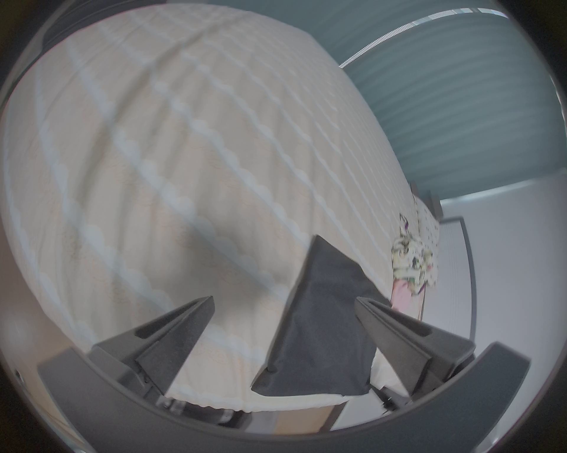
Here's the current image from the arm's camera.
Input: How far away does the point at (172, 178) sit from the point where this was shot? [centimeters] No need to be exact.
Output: 12 centimeters.
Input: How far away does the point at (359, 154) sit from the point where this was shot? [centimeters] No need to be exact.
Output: 40 centimeters.
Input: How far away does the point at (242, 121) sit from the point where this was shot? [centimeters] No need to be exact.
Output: 18 centimeters.
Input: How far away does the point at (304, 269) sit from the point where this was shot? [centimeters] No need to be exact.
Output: 20 centimeters.
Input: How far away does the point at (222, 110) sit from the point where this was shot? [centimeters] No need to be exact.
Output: 16 centimeters.
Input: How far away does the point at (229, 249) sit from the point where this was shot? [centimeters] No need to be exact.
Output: 15 centimeters.
